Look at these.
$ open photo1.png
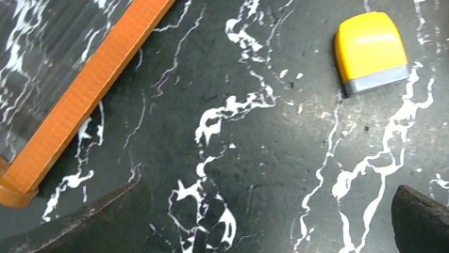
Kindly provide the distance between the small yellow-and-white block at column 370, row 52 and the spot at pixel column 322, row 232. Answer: 13.2 cm
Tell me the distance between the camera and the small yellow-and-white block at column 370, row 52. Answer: 27.1 cm
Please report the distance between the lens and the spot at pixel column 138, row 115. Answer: 30.8 cm
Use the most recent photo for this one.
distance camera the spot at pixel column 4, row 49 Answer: 31.9 cm
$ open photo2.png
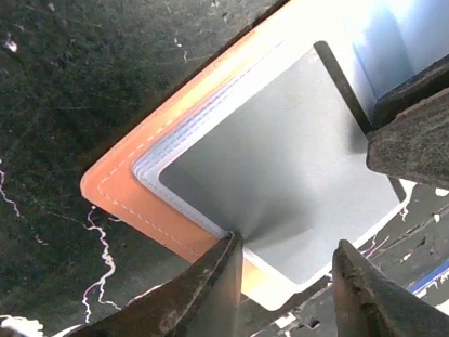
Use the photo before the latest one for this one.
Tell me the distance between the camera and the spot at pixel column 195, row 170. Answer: 30.1 cm
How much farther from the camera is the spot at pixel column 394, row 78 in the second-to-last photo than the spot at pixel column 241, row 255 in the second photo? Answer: 13.4 cm
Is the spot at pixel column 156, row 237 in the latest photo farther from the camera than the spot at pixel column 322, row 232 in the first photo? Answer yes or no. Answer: No
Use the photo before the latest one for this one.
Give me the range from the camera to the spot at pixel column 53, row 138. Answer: 28.7 cm
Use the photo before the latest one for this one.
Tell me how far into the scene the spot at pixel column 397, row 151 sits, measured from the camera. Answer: 28.6 cm
